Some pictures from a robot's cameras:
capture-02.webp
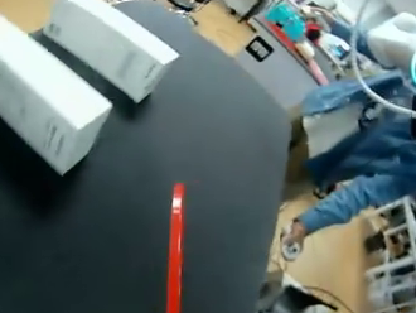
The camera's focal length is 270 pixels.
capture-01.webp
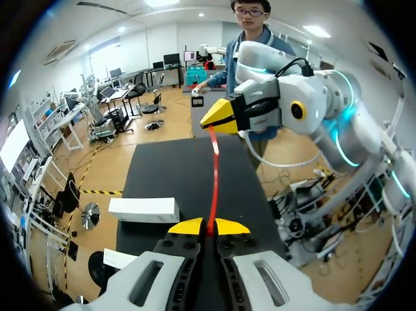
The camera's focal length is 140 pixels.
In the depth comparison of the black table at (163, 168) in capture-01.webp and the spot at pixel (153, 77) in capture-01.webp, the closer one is the black table at (163, 168) in capture-01.webp.
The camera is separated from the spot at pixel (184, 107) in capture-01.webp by 2.957 m.
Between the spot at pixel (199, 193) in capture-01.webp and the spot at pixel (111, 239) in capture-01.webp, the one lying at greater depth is the spot at pixel (111, 239) in capture-01.webp.
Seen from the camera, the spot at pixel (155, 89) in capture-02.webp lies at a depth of 0.566 m.
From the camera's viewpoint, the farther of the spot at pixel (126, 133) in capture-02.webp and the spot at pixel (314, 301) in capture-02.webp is the spot at pixel (314, 301) in capture-02.webp.
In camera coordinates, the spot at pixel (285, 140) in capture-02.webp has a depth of 0.836 m.
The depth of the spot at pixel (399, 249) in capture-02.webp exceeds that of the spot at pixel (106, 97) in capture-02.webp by 2.962 m.
